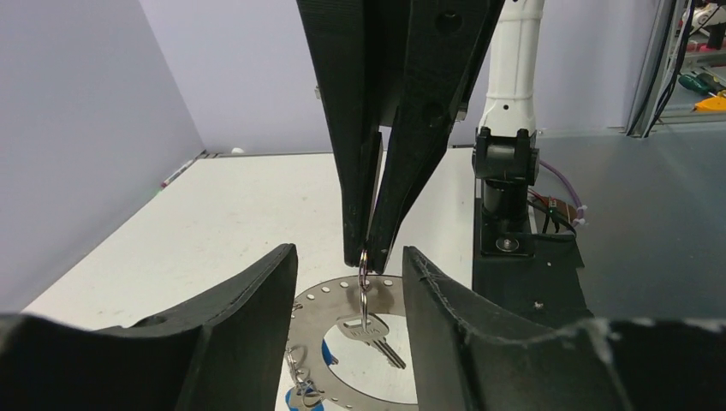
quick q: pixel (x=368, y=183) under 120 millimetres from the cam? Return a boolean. False
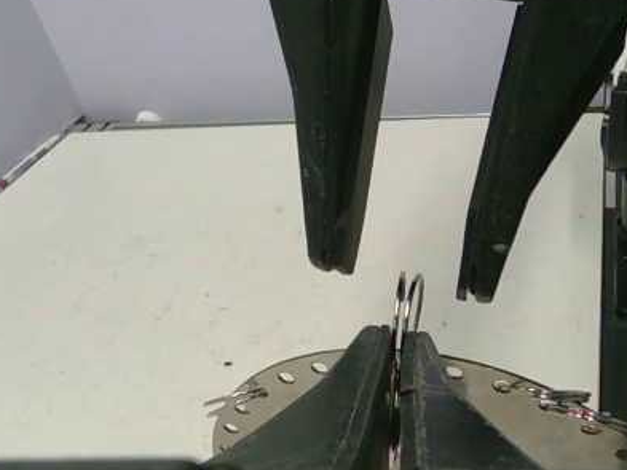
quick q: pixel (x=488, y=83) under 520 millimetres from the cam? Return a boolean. False
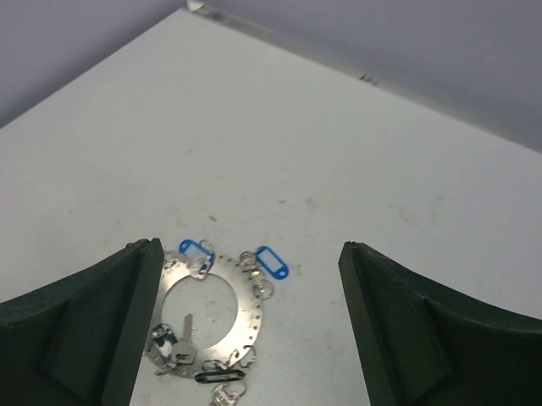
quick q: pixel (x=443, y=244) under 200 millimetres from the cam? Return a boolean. False
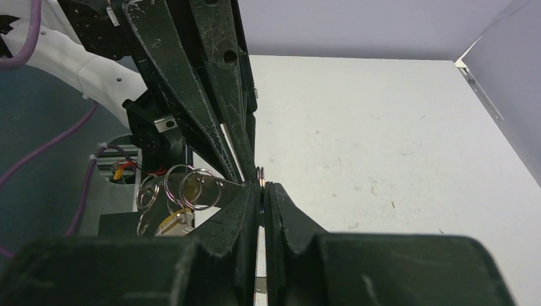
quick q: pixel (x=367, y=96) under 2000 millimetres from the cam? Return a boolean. True
